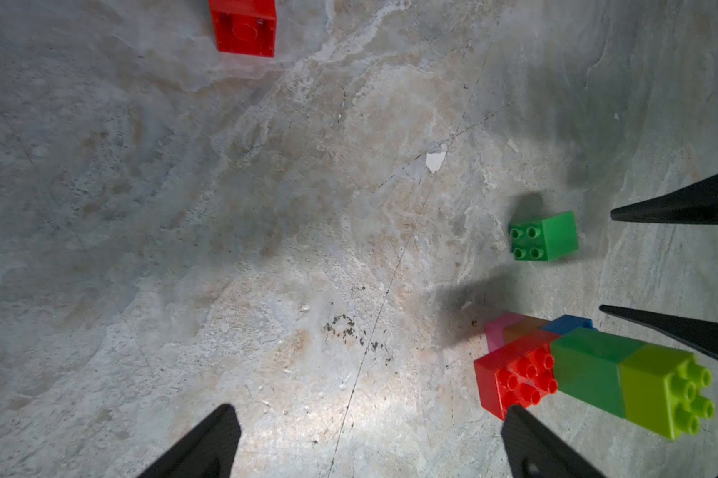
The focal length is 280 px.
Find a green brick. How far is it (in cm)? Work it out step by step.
Position in the image: (590, 352)
Edge pixels: (582, 400), (601, 332)
Apparent size = √((601 − 582)² + (400 − 332)²) = 71 px
True size ≈ 4.3 cm
Distance = focal length × true size ÷ apparent size = 280 × 4.3 ÷ 71 = 17.0 cm
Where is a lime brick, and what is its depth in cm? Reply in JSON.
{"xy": [662, 375], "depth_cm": 13.7}
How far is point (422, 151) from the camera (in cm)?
21.8
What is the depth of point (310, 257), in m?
0.187
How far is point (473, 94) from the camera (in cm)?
23.7
